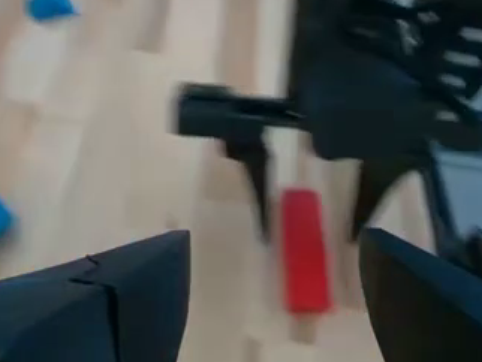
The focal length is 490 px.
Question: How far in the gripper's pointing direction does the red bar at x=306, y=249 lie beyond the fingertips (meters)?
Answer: 0.210

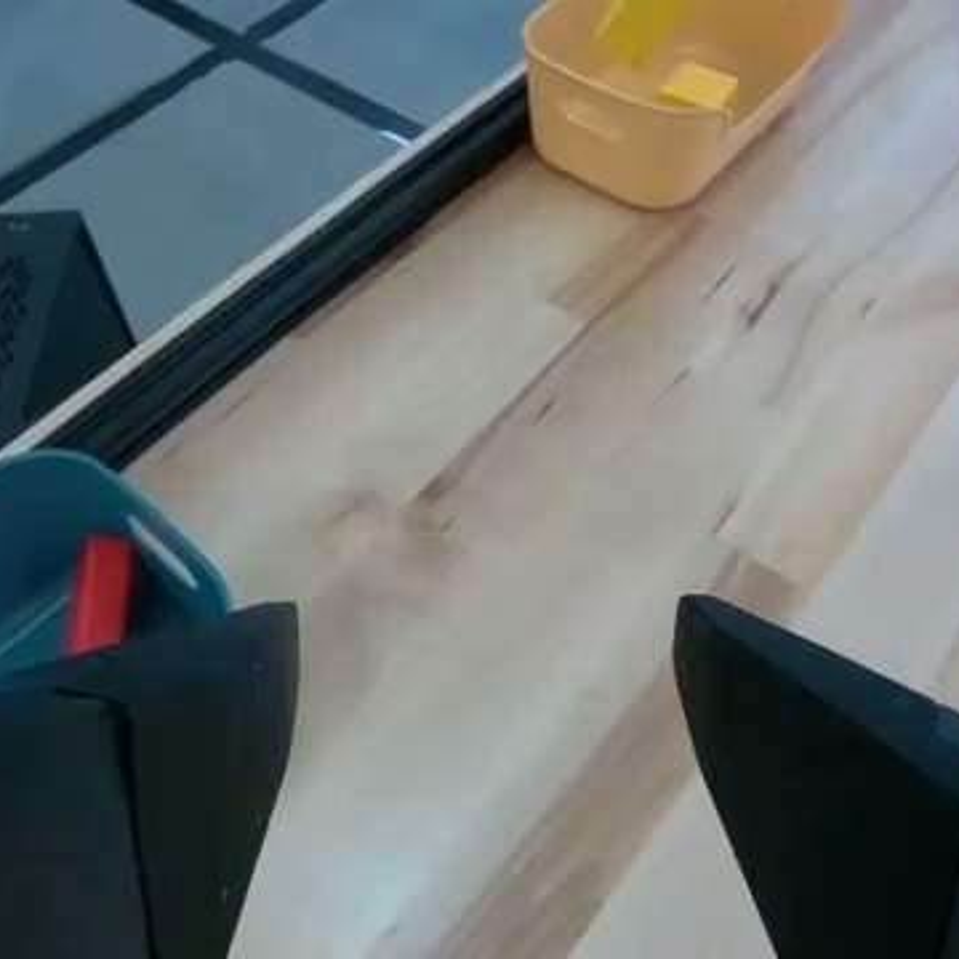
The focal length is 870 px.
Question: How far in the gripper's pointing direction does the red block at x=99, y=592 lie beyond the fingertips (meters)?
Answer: 0.144

